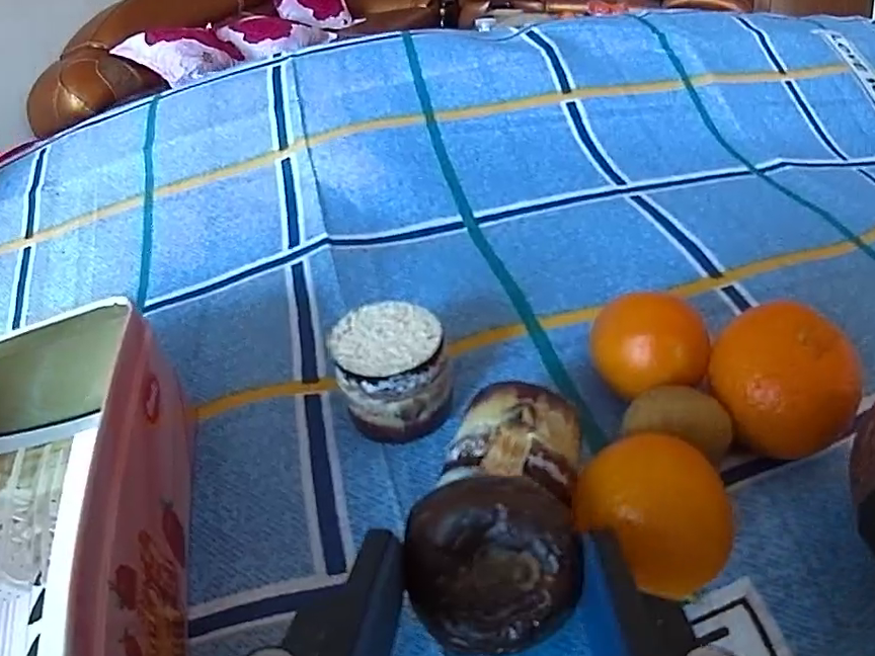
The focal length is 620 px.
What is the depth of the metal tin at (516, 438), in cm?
14.5
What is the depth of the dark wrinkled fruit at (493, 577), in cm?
12.6
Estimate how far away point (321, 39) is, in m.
2.198
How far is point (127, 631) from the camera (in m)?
0.109
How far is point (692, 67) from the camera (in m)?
0.328
